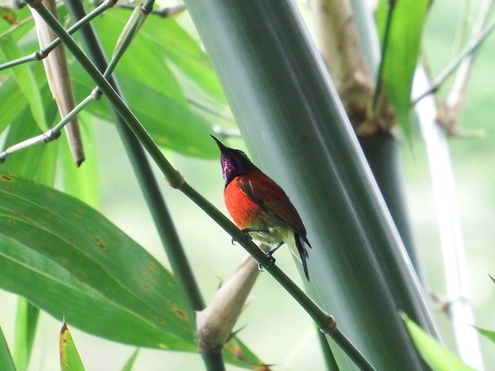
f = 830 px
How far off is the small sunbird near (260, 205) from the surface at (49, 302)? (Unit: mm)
Approximately 127 millimetres.
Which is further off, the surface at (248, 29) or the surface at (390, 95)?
The surface at (390, 95).
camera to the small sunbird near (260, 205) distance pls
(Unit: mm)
Approximately 430 millimetres.
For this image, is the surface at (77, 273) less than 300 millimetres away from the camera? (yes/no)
No.
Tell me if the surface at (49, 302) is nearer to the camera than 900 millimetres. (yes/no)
Yes.
